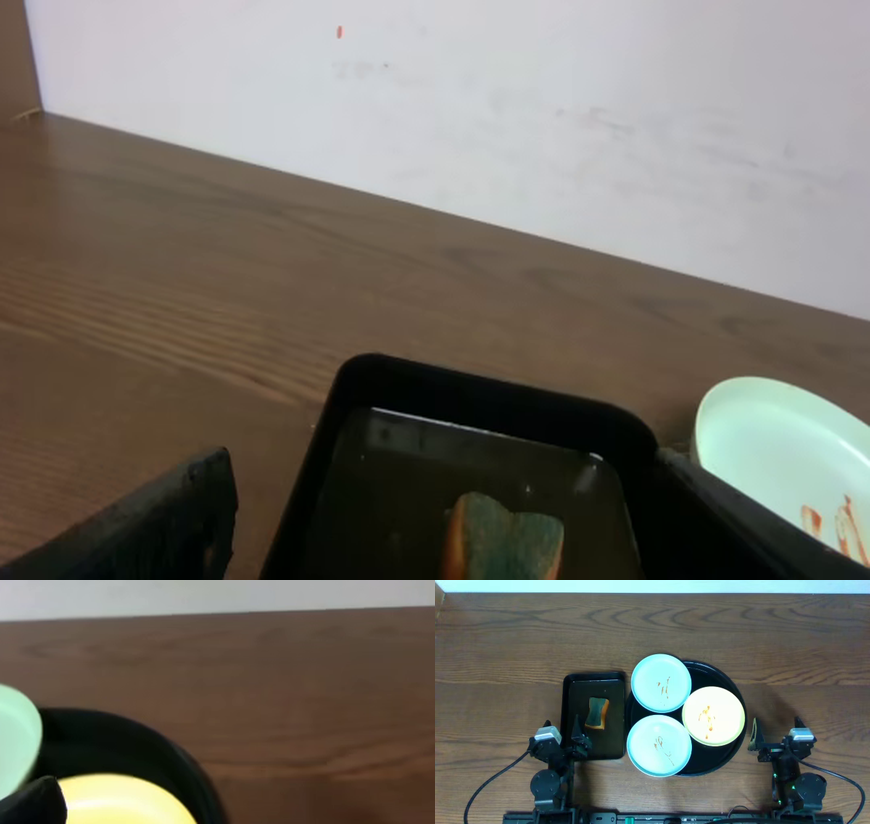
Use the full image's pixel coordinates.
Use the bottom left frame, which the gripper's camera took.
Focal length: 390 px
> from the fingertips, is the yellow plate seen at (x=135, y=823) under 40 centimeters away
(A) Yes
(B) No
A
